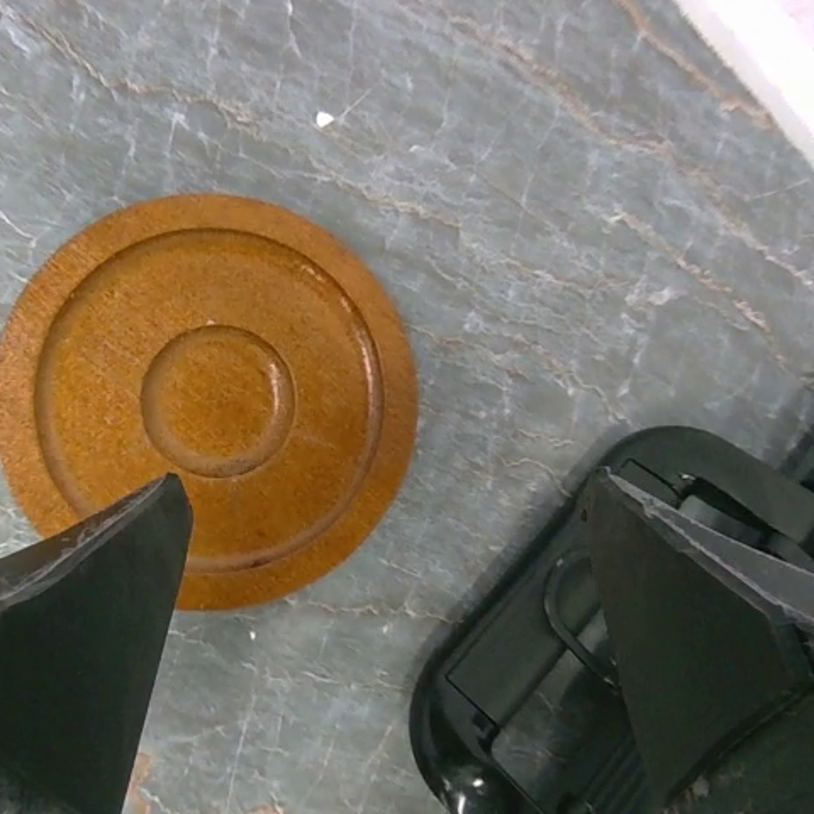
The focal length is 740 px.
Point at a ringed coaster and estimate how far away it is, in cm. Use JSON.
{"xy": [204, 355], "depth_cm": 19.6}
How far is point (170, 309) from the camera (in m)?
0.19
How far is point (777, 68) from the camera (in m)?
0.26
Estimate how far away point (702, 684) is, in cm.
9.5
